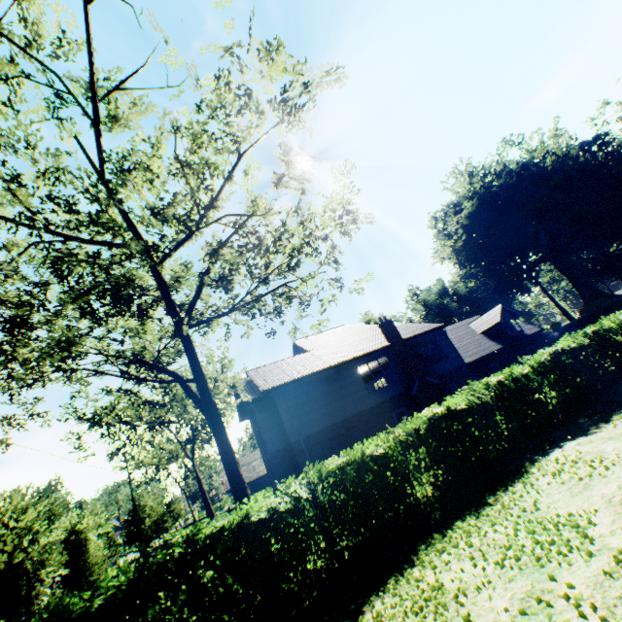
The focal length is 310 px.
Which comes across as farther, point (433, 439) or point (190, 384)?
point (190, 384)

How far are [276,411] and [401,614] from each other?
48.2 ft

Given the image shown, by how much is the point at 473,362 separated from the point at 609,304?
23.3m

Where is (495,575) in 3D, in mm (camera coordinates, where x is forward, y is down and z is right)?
(5098, 4341, 3019)

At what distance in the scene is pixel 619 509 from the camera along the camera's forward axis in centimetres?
521

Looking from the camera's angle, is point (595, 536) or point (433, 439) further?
point (433, 439)

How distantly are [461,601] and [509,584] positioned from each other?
0.78m

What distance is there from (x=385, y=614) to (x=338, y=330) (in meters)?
22.9

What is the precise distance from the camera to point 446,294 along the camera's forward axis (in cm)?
7125

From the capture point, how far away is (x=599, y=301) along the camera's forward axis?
38.8 m

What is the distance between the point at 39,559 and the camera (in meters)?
11.3

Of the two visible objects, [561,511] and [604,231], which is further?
[604,231]

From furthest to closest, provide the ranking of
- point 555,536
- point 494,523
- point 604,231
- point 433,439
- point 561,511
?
point 604,231, point 433,439, point 494,523, point 561,511, point 555,536

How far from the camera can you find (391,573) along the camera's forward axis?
22.1ft

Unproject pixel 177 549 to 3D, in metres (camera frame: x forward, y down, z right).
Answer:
(7.54, 5.78, -3.24)

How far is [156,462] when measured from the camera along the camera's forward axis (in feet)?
155

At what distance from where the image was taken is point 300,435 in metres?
18.7

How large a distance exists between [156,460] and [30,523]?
39.9m

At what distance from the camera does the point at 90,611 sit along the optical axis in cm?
612

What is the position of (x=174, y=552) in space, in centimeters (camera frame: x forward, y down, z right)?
(738, 573, -324)

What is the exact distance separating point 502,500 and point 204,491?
3810cm

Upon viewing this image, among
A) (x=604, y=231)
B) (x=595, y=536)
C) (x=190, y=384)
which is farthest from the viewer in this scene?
(x=604, y=231)

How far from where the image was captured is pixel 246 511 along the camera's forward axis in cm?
805
